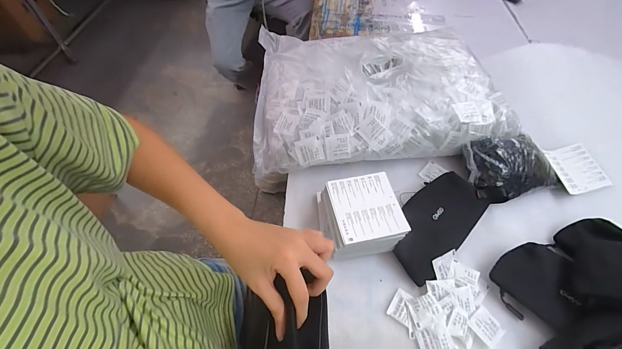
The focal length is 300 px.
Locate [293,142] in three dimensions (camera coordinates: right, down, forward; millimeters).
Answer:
(-29, -54, 495)

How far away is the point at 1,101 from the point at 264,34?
21.62 inches

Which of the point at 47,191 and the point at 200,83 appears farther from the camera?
the point at 200,83

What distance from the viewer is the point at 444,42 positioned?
0.631 metres

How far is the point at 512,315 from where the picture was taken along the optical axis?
0.389 m

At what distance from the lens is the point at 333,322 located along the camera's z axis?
0.385m

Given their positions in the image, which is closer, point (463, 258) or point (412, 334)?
point (412, 334)

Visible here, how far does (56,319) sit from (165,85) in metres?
2.082

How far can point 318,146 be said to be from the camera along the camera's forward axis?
0.489 meters

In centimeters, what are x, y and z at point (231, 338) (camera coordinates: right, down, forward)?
(-10.4, 21.6, 39.2)

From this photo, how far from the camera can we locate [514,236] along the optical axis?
0.461m

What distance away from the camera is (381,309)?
0.394 m

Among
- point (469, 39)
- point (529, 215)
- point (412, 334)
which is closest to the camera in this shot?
point (412, 334)

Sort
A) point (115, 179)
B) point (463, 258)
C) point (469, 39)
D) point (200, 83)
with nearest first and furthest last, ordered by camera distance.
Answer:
point (115, 179) → point (463, 258) → point (469, 39) → point (200, 83)

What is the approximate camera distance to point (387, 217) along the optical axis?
40.2cm

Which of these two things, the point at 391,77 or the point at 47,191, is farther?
the point at 391,77

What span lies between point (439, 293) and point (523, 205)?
0.763 ft

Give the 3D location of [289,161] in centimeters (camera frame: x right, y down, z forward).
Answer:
(-3.6, -2.2, 50.3)

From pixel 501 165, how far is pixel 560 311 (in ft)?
0.708

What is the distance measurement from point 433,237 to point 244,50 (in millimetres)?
1694

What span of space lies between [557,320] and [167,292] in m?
0.495

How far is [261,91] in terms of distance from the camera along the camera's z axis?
600 millimetres

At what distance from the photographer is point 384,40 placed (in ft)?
2.113
